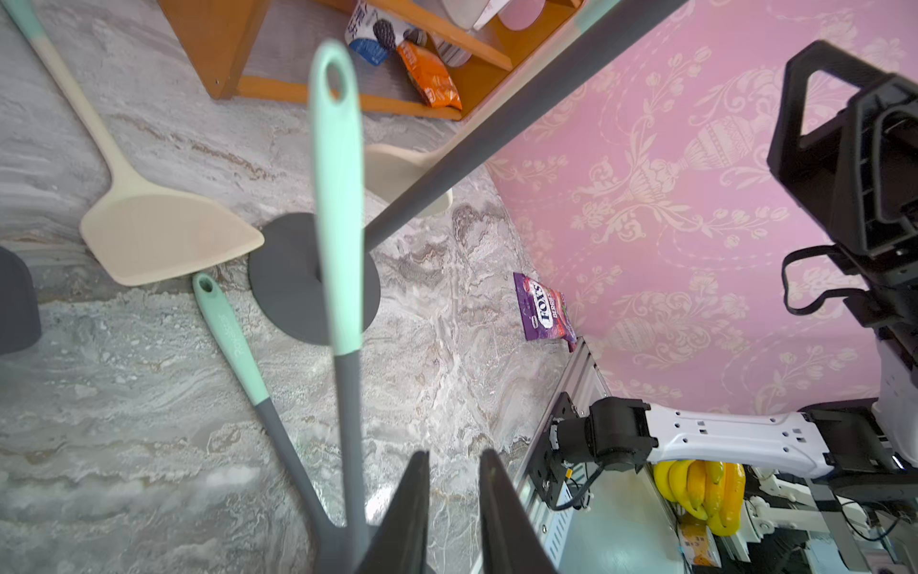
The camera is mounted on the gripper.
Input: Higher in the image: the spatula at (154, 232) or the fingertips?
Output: In the image, the spatula at (154, 232) appears higher than the fingertips.
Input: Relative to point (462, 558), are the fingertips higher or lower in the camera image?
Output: In the camera image, the fingertips appear higher than point (462, 558).
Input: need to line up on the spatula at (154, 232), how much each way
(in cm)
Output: Translate 22.2 cm left and 1.2 cm up.
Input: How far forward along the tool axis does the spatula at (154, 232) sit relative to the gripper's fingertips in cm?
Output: 16.5 cm forward.
